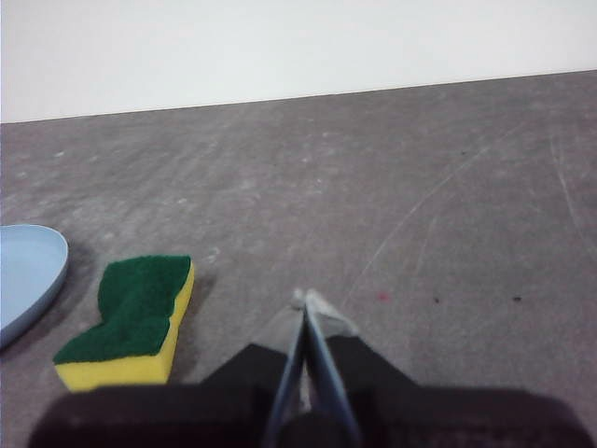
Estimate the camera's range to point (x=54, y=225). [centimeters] 46.9 centimeters.
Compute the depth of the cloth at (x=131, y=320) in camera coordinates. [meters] 0.271 meters.
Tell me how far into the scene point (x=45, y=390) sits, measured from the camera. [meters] 0.275 meters.
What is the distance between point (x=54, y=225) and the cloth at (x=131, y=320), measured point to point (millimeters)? 266 millimeters.
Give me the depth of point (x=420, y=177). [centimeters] 45.2 centimeters.
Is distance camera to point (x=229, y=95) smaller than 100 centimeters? Yes.
